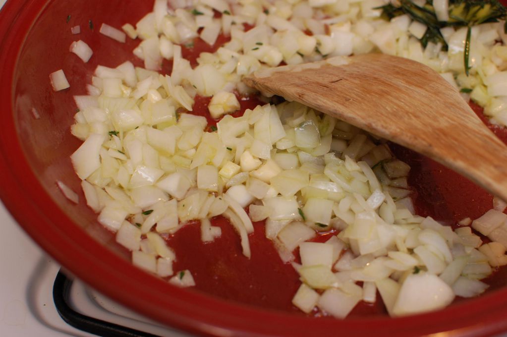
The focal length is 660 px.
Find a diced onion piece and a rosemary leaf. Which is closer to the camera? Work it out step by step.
Diced onion piece: pixel (422, 294), depth ≈ 21.9 cm
Rosemary leaf: pixel (467, 50), depth ≈ 30.7 cm
Compare the depths: 21.9 < 30.7
Answer: diced onion piece
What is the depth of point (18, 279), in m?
0.244
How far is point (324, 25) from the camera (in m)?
0.330
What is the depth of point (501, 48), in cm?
30.6
